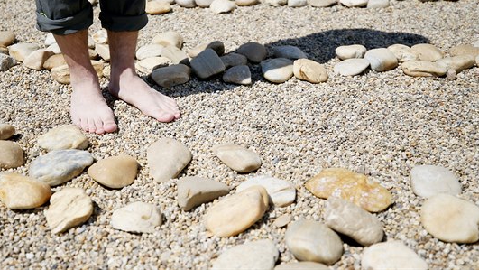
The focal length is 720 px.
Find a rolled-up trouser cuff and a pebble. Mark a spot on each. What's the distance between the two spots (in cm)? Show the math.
Rolled-up trouser cuff: pixel (66, 23), depth ≈ 205.6 cm
Pebble: pixel (350, 189), depth ≈ 187.5 cm
Offset in the image plane ≈ 89.8 cm
Depth offset = 205.6 − 187.5 = 18.1 cm
Straight-line distance = √(offset in the image plane² + depth offset²) = √(89.8² + 18.1²) = 91.6 cm
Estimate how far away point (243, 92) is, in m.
2.363
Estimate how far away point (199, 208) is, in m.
1.874
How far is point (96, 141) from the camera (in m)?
2.115
